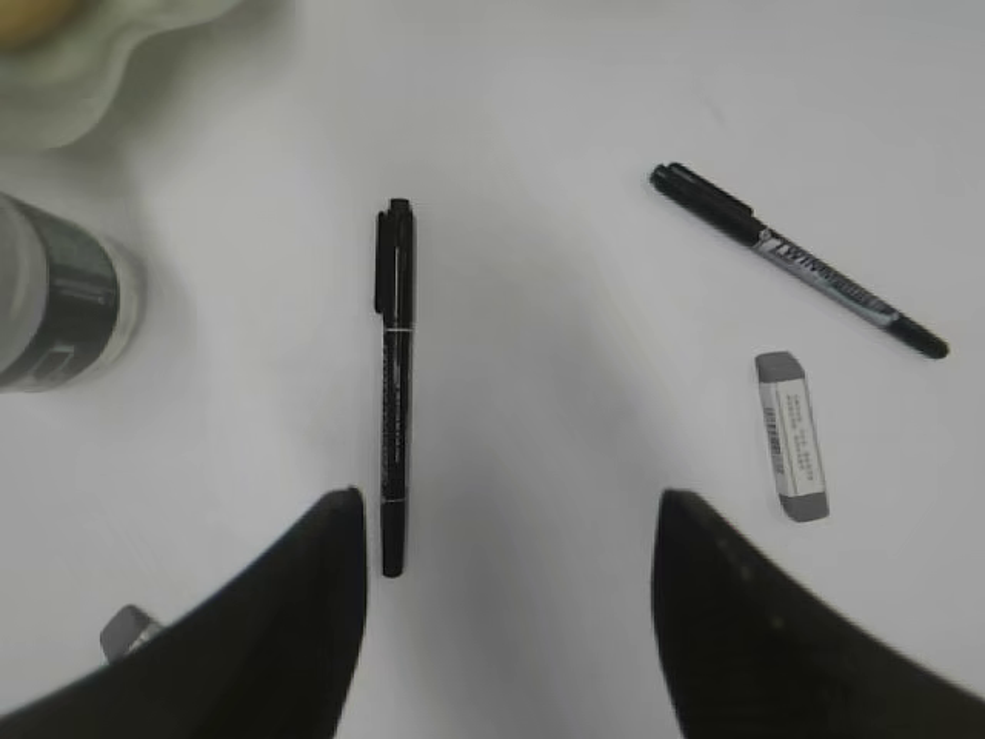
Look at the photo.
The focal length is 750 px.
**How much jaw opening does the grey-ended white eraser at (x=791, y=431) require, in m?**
0.017 metres

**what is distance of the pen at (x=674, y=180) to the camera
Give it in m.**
0.292 metres

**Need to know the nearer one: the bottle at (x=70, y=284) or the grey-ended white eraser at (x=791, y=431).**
the bottle

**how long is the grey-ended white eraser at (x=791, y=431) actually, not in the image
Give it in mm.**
65 millimetres

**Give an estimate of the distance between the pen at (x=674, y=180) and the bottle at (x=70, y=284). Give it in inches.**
8.2 inches

